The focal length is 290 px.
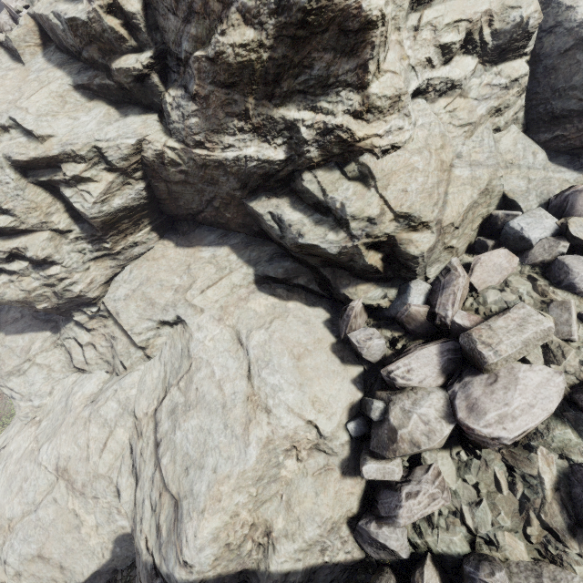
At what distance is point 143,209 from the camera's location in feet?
20.2

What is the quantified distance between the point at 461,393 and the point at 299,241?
324 centimetres

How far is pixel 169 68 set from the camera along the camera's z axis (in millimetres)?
4660

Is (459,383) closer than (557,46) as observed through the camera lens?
Yes

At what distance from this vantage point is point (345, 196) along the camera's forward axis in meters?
4.45

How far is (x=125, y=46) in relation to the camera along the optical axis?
14.6 ft

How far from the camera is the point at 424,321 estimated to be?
4680 millimetres

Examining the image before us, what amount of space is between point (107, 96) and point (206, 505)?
6.91m

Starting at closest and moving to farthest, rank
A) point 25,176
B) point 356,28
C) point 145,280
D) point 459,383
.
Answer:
point 356,28
point 459,383
point 25,176
point 145,280

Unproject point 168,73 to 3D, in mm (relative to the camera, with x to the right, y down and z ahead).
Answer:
(-2006, -3546, 4738)

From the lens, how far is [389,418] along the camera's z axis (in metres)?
4.08

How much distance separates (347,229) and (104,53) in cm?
480

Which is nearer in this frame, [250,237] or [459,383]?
[459,383]

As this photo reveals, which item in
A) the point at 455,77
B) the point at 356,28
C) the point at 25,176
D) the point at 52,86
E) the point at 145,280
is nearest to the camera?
the point at 356,28

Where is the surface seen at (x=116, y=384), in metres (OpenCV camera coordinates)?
(-4.09, 2.18, 6.79)

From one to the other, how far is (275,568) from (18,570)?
22.7ft

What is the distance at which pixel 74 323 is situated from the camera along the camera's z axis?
305 inches

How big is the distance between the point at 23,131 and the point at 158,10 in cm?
316

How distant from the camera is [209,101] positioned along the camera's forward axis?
4.32 meters

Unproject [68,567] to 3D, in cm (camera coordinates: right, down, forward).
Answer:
(-497, 615, 651)

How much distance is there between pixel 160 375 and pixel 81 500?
3217 millimetres

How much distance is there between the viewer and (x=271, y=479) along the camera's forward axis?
4.59m

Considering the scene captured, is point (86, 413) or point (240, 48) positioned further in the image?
point (86, 413)
